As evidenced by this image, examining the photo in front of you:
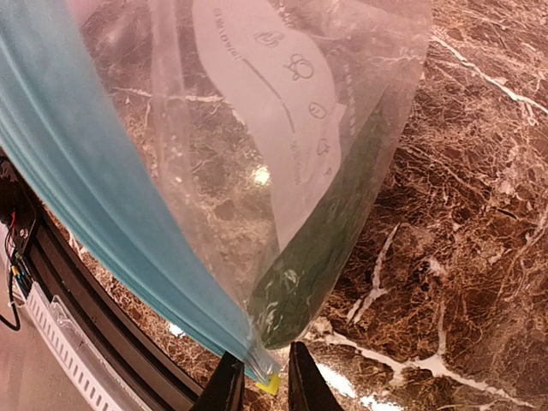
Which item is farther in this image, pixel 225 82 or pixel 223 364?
pixel 225 82

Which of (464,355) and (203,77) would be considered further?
(203,77)

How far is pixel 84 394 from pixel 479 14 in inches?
22.05

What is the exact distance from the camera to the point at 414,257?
17.4 centimetres

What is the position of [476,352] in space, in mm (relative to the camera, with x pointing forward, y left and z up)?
(144, -140, -97)

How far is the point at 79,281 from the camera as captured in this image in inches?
10.17

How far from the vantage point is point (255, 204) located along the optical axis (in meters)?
0.214

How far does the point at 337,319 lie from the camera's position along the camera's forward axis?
7.08 inches

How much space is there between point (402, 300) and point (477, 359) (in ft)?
0.237

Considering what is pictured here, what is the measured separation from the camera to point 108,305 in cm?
23.9

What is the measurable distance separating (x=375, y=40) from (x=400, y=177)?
0.131 meters

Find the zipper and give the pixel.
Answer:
(104,197)

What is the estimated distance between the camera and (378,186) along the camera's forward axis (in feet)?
0.649

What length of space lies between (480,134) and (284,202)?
15.9 centimetres

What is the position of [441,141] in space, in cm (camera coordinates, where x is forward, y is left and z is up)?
(18.3, -12.7, 4.7)

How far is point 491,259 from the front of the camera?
15.5cm

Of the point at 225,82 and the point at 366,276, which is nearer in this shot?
the point at 366,276

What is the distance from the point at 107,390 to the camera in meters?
0.218
